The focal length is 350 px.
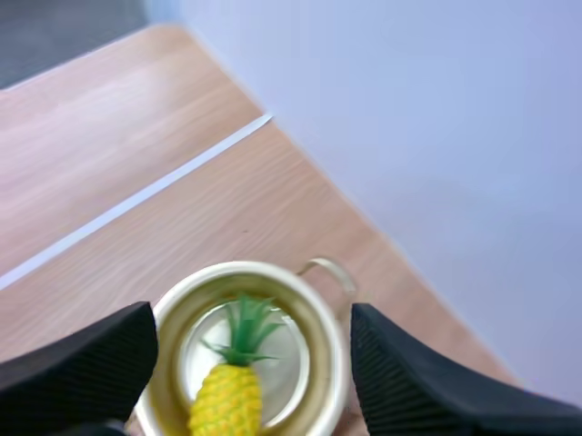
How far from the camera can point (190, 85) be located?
1.540 ft

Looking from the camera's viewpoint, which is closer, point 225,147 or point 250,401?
point 250,401

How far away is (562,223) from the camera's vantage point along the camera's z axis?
0.219 m

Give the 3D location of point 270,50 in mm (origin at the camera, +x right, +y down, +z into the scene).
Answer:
(-23, -177, 361)

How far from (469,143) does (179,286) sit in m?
0.246

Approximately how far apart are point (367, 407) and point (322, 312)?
0.199 m

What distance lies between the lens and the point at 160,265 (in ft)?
1.223

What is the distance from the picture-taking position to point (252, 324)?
0.951 feet

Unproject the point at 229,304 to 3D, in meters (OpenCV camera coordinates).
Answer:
(-0.054, 0.071, 0.300)

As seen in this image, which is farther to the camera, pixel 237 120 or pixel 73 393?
pixel 237 120

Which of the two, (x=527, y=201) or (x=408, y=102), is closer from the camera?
(x=527, y=201)

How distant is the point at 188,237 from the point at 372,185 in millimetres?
206

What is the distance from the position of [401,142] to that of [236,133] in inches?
8.98

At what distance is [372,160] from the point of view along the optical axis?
13.39 inches

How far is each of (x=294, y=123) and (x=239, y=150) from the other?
0.075m

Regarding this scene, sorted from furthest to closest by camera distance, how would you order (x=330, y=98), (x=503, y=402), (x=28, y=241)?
(x=28, y=241) → (x=330, y=98) → (x=503, y=402)

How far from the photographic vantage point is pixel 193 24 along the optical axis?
1.562 ft

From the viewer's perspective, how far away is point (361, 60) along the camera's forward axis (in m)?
0.269

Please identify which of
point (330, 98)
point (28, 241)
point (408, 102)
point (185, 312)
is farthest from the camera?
point (28, 241)

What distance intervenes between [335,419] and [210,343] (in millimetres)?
111

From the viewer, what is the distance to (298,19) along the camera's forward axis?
29.6cm

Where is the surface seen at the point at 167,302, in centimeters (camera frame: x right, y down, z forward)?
(-10.2, 6.7, 28.7)

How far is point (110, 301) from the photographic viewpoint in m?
0.353
